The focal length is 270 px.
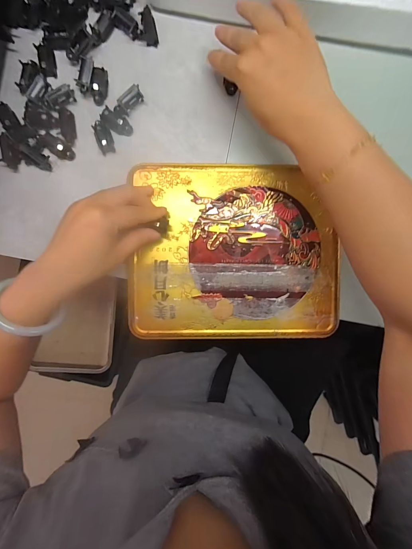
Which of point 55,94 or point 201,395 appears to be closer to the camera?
point 55,94

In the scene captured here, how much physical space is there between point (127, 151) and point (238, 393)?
0.362 m

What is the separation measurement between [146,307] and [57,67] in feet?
0.930

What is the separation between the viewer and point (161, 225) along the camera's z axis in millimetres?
280

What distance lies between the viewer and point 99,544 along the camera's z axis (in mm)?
170

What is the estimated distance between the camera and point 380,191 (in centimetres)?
20.6

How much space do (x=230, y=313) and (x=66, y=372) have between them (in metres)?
0.726

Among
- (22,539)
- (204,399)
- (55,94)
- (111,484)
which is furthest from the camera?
(204,399)

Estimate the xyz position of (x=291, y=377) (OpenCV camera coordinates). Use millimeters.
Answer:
(210, 253, 661)

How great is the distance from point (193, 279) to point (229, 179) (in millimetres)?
118

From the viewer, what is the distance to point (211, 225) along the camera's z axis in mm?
297

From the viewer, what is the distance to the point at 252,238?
11.78 inches

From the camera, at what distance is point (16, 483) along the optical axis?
211 millimetres

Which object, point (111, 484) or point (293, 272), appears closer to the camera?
point (111, 484)

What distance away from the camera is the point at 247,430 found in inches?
10.47

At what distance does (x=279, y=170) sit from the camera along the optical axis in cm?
30.0

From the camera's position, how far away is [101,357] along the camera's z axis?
829 mm

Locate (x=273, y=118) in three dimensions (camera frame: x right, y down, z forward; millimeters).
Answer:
(59, -135, 233)

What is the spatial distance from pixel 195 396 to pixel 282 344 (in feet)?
1.184

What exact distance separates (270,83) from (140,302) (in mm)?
240

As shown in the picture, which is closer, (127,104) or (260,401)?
(127,104)

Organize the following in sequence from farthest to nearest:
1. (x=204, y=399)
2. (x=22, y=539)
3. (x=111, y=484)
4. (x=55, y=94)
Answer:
(x=204, y=399) > (x=55, y=94) > (x=111, y=484) > (x=22, y=539)

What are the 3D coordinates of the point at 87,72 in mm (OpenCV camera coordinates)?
(-126, -215, 287)
